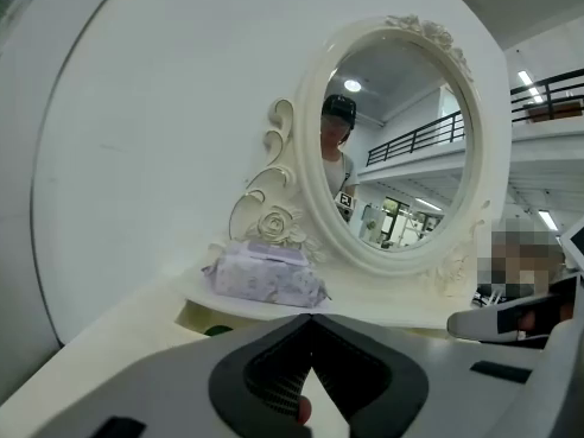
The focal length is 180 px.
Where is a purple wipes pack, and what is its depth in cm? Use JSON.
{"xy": [265, 273], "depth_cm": 22.9}
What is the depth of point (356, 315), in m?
0.270
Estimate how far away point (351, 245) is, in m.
0.345
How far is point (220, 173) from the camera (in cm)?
33.2
